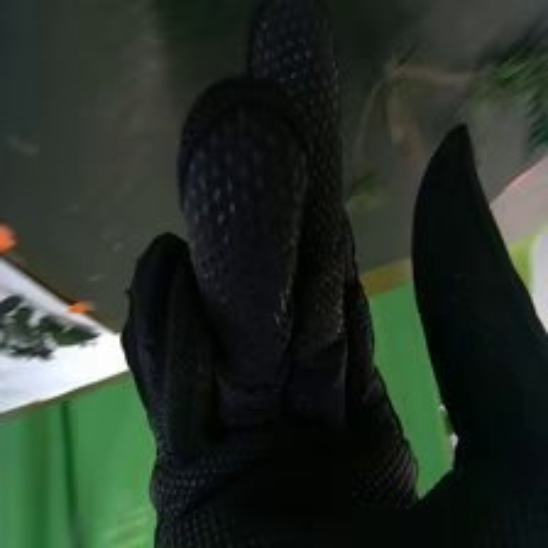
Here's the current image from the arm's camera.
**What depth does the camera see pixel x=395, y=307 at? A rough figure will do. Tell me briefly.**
From the lens, pixel x=395, y=307 is about 129 centimeters away.

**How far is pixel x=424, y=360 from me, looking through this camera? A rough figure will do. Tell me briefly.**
Pixel x=424, y=360 sits 127 centimeters from the camera.

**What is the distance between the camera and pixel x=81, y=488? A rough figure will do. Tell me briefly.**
The range from the camera to pixel x=81, y=488 is 115 centimeters.

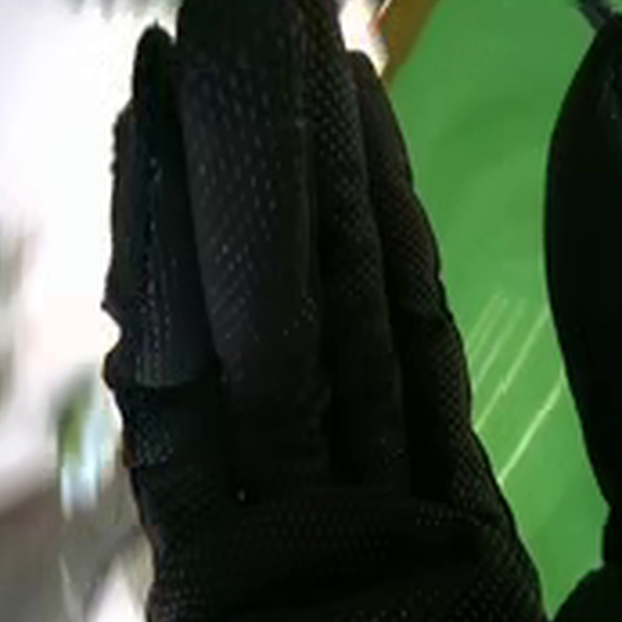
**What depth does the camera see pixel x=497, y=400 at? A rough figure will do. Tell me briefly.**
From the lens, pixel x=497, y=400 is about 123 centimeters away.

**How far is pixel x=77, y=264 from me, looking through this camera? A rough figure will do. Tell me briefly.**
Pixel x=77, y=264 sits 24 centimeters from the camera.

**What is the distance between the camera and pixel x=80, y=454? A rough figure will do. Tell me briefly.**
The range from the camera to pixel x=80, y=454 is 27 centimeters.

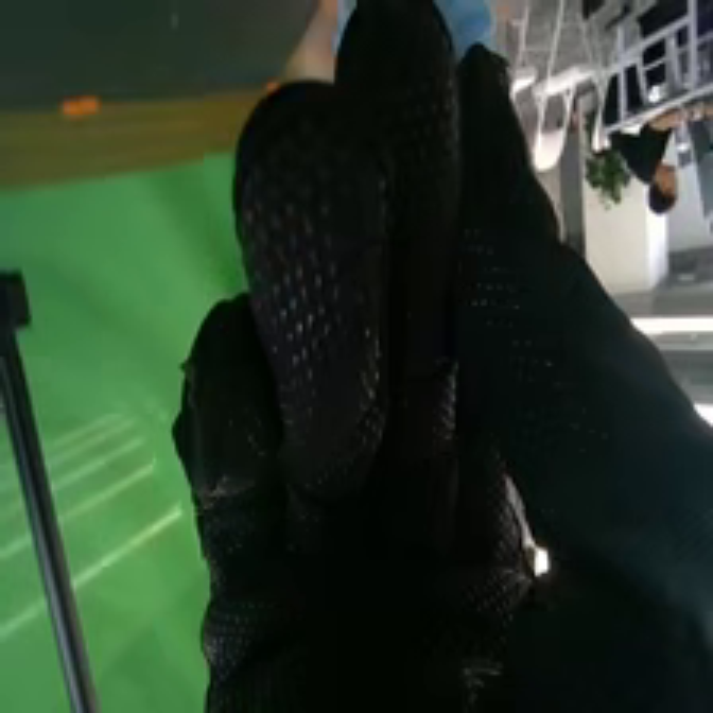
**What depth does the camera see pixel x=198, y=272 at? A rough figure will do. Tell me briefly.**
From the lens, pixel x=198, y=272 is about 120 centimeters away.

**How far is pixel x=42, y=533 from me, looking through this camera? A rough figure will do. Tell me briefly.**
Pixel x=42, y=533 sits 35 centimeters from the camera.

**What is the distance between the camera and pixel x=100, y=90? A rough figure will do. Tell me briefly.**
The range from the camera to pixel x=100, y=90 is 25 centimeters.

